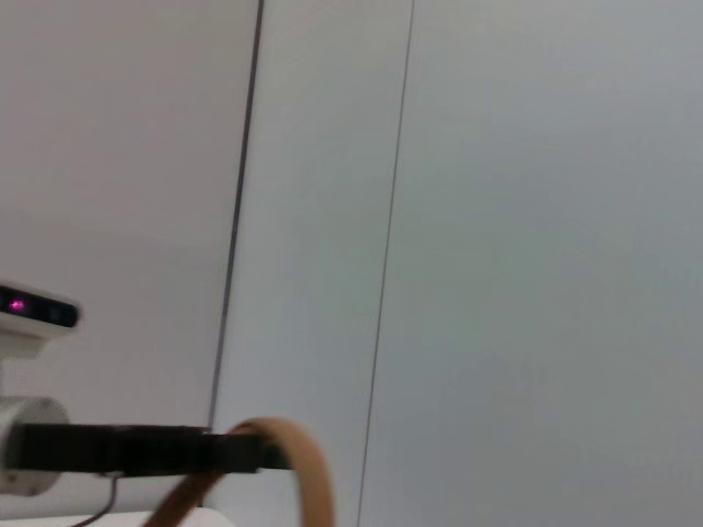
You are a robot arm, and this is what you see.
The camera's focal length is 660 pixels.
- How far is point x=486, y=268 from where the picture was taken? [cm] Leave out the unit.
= 59.0
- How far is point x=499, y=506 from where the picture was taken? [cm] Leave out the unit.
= 55.6
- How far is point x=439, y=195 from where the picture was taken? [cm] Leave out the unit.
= 65.1
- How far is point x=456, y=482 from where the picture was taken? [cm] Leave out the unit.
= 59.8
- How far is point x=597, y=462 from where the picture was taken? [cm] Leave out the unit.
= 48.4
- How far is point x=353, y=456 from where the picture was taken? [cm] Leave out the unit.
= 73.0
